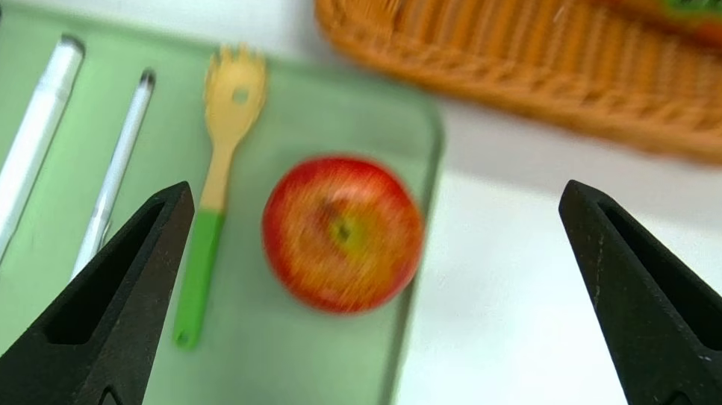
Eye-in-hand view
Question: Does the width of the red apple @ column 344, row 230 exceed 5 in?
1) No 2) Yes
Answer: 1

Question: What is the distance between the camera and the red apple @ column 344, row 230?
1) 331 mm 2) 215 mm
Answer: 2

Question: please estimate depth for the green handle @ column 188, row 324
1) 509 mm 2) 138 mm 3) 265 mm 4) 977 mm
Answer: 3

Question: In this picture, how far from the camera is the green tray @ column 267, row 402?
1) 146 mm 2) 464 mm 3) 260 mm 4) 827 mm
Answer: 3

